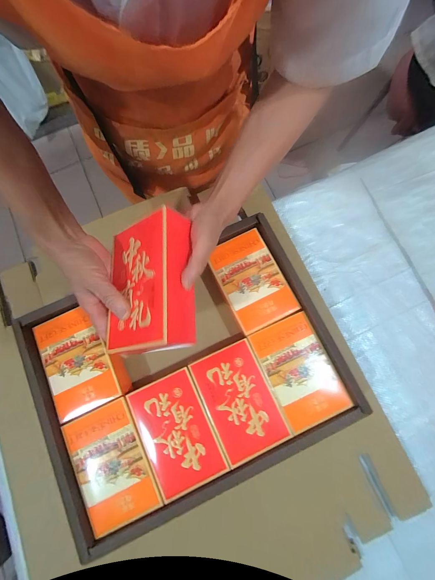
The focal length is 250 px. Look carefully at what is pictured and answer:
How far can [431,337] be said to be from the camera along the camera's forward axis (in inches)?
17.70

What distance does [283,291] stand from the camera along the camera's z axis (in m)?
0.398

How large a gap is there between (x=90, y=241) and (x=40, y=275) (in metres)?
0.254

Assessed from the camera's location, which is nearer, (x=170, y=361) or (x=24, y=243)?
(x=170, y=361)

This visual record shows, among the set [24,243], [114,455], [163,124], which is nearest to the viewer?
[114,455]

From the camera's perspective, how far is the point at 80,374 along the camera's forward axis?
37.4 centimetres

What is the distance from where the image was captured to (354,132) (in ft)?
3.827

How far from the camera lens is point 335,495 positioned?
405 mm

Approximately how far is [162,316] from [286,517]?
444 mm

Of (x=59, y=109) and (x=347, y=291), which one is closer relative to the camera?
(x=347, y=291)

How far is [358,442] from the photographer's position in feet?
1.348

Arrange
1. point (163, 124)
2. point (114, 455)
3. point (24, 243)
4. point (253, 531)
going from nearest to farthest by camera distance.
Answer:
1. point (114, 455)
2. point (163, 124)
3. point (253, 531)
4. point (24, 243)

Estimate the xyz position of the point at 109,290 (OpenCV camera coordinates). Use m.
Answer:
(-0.118, 0.001, 0.270)

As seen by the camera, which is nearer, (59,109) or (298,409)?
(298,409)

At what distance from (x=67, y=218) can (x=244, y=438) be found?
14.59 inches

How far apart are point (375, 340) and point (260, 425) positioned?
0.861ft

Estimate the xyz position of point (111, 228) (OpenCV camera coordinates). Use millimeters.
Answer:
(-199, -115, 469)

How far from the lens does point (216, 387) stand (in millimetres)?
370

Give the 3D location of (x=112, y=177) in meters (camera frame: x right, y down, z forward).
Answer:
(-0.223, -0.240, 0.530)

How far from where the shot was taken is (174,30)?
19.8 cm

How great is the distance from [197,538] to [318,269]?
54.4cm

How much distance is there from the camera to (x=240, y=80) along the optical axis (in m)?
0.410

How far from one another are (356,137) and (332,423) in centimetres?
131.0
